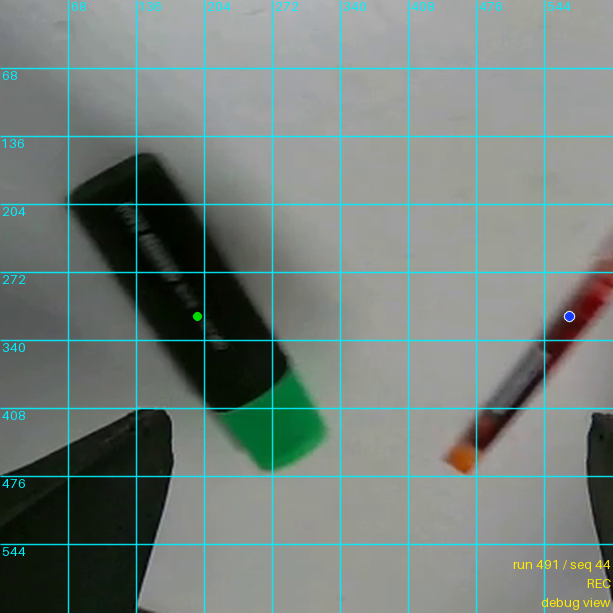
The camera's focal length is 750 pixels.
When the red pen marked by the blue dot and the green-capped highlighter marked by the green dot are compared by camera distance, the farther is the red pen.
